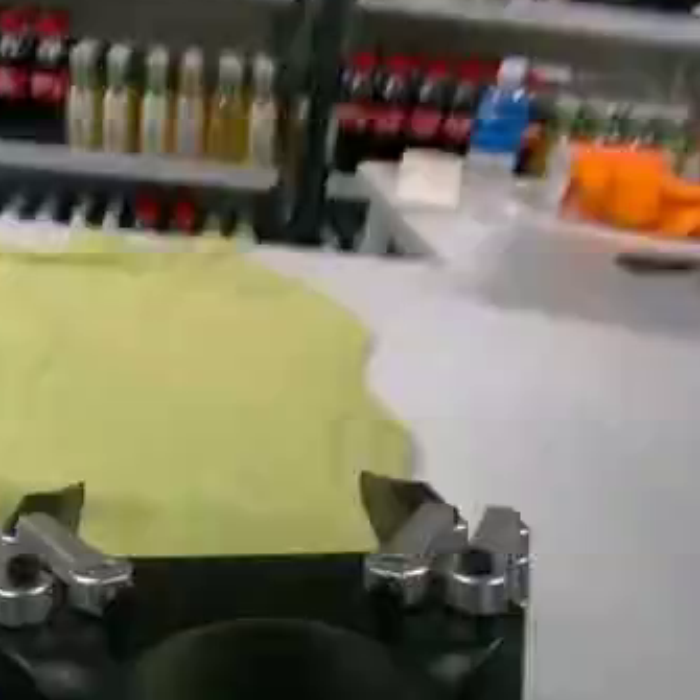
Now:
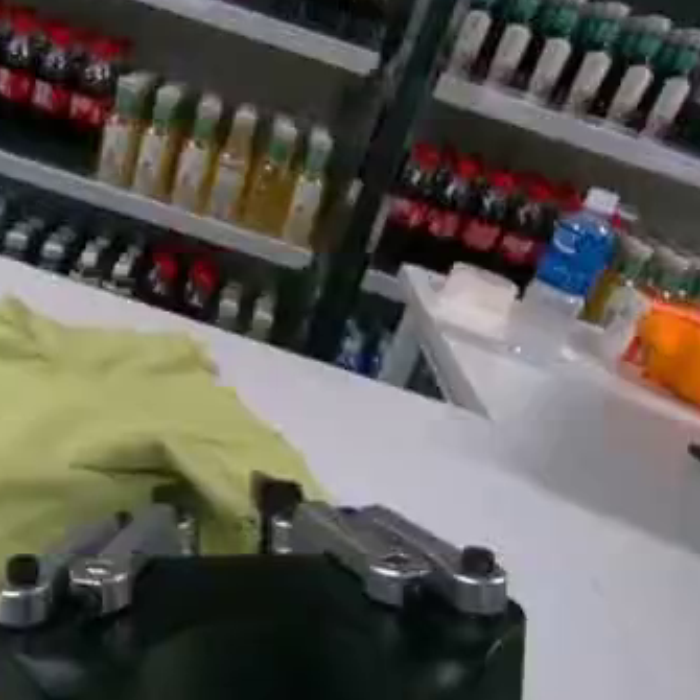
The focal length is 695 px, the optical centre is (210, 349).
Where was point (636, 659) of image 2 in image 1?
[568, 389]
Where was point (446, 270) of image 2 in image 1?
[397, 158]
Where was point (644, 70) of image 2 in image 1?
out of view
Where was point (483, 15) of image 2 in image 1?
out of view
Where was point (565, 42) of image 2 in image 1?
out of view
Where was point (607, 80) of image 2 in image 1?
out of view
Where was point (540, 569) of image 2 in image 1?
[497, 352]
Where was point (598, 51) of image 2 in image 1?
out of view
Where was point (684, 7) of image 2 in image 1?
out of view
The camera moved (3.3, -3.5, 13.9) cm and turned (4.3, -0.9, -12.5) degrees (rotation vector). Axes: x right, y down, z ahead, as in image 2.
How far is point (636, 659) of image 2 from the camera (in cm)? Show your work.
Match in image 1: (568, 389)
Lens distortion: small
Without the rotation = (568, 389) rotated by (-4.3, 0.9, 12.5) degrees = (563, 521)
Parallax in y = 521 - 659 = -138 px
Pixels from centre = 521 - 349 = 172 px
Depth = (focal length * move down - pixels from centre * move ahead) / parallax = (695 * (-3.5) - 172 * 13.9) / (-138) = (-2432.5 - 2390.8) / (-138) = -4823.3 / (-138) = 35.0 cm
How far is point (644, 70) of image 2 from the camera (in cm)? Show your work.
Match in image 1: out of view, so can't triangulate
Depth: about 117.5 cm
